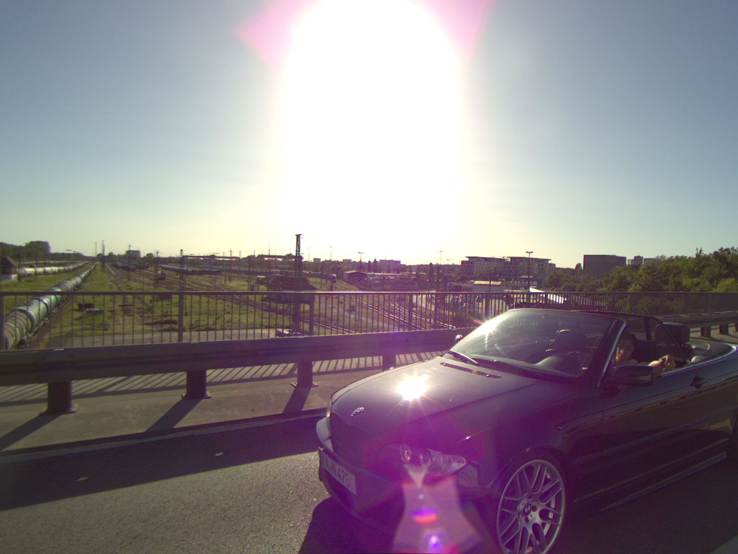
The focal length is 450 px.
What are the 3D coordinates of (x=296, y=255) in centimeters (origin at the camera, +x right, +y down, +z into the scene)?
(-1053, -309, 6668)

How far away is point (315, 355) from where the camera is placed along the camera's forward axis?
596cm

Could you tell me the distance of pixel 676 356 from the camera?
3.90 m

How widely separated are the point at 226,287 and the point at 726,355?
7361mm

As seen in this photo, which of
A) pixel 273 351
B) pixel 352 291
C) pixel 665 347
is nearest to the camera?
pixel 665 347

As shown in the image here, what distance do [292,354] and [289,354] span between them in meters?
0.05

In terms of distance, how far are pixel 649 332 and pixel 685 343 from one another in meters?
0.55

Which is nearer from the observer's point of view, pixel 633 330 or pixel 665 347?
pixel 665 347

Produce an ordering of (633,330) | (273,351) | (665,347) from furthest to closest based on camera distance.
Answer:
1. (273,351)
2. (633,330)
3. (665,347)

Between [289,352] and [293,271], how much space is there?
2423 inches

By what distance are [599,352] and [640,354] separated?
744 mm

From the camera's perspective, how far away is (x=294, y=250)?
66.5 m

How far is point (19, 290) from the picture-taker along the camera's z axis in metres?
6.97

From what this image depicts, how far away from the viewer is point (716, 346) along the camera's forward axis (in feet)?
13.2

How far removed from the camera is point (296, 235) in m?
66.6

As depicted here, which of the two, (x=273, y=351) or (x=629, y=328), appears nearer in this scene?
(x=629, y=328)

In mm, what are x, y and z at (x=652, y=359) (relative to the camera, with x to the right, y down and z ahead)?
(2118, 593, 3264)

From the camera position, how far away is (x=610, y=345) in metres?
4.68

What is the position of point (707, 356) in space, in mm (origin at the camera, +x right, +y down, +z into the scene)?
(2614, 587, 3350)

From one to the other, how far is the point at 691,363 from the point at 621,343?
5.16ft

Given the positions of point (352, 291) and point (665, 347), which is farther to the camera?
point (352, 291)

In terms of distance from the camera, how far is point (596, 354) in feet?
15.7

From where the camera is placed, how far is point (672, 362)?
12.5ft
